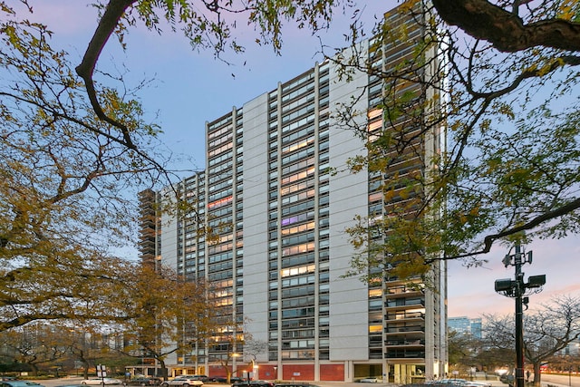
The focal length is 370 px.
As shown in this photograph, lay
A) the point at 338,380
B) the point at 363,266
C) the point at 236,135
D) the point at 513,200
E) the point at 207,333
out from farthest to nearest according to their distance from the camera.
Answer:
the point at 236,135
the point at 338,380
the point at 207,333
the point at 363,266
the point at 513,200

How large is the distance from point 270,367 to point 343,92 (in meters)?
44.8

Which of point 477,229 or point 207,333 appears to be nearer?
point 477,229

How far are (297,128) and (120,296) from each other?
192 feet

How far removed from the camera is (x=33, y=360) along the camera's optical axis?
50.1 m

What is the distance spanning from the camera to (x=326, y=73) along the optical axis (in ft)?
202

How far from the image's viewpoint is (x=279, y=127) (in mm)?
67500

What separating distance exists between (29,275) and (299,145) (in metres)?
58.4

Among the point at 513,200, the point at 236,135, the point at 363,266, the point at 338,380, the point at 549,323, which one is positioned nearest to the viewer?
the point at 513,200

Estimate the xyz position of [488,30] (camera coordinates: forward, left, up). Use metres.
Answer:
(3.12, -1.68, 1.38)

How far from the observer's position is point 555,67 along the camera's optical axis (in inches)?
191

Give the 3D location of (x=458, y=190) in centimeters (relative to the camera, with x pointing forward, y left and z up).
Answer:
(723, -329, 5)

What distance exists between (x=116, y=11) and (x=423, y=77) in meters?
3.58

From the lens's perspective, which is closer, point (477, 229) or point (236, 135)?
point (477, 229)

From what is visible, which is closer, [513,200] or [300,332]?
[513,200]

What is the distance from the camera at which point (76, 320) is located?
8117mm

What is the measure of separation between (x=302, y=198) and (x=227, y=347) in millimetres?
30019

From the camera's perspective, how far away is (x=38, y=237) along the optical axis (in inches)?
252

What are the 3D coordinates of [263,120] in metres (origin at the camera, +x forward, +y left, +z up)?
(71.00, 5.14, 13.95)

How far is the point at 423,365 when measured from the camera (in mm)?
46594

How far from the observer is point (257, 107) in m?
72.7

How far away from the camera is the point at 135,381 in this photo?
43.9 metres

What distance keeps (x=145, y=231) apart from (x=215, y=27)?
15.5 feet
